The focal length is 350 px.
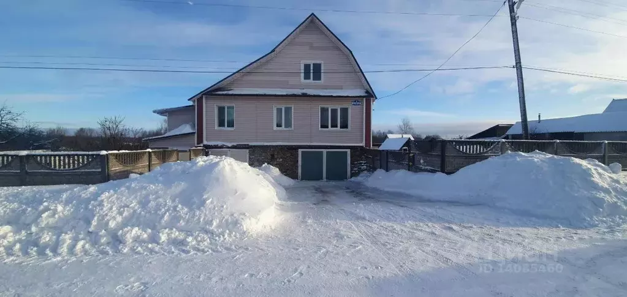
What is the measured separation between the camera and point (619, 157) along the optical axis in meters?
17.5

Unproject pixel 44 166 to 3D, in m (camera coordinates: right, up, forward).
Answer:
(-9.59, -0.63, 12.42)

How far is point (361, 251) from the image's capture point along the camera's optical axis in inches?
247

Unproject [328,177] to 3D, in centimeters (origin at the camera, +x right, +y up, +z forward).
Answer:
(94, -183, 2219)

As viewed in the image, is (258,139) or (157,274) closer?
(157,274)

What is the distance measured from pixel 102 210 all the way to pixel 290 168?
15.0 meters

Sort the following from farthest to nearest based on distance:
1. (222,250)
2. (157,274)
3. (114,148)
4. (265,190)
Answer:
(114,148) → (265,190) → (222,250) → (157,274)

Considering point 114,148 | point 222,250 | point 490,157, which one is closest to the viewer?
point 222,250

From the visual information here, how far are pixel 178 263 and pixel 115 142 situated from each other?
123 ft

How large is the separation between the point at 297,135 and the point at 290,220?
44.2ft

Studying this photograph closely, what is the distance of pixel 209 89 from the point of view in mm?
21281

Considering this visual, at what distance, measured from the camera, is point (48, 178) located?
12391mm

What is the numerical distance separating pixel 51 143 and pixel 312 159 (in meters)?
39.5

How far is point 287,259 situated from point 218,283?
1.29 m

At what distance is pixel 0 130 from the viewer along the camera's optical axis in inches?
1411

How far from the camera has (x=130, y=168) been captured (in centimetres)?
1358

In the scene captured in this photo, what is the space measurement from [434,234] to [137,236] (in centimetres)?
601

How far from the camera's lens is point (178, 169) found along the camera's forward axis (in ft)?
31.9

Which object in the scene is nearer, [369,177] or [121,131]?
[369,177]

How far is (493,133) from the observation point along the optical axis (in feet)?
186

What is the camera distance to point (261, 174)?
15031mm

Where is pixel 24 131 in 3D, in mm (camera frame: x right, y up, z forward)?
(-32190, 1910, 38781)

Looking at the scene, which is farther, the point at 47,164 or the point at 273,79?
the point at 273,79
